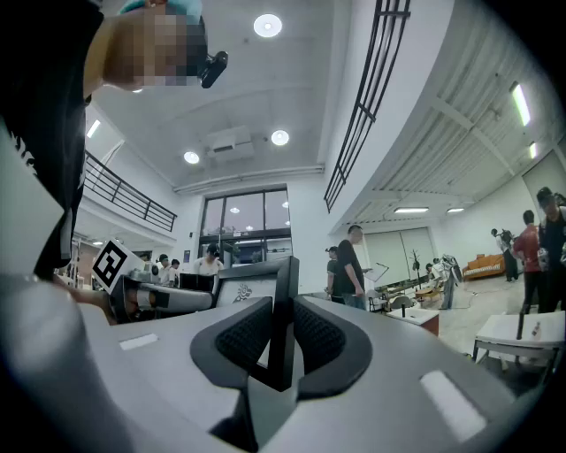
The surface at (176, 225) lies at a distance from the surface at (246, 193) of about 3.25 m.
Going straight from the surface at (197, 157) to the surface at (264, 224) covers 3.31 m.
Along the camera's viewing axis, the surface at (166, 165) is 4.19 m out.
The surface at (176, 225) appears at a camera distance of 4.73 m.
Between the surface at (197, 157) and the surface at (398, 290), the one that comes first in depth is the surface at (398, 290).
The distance between the camera and the surface at (264, 224) comes out to 4.78 m.
Measured in 3D, the distance from the surface at (250, 126) to the surface at (398, 290) is 7.25 m.
In terms of distance to the camera, between the surface at (250, 126) and the surface at (246, 193) the larger belongs to the surface at (246, 193).
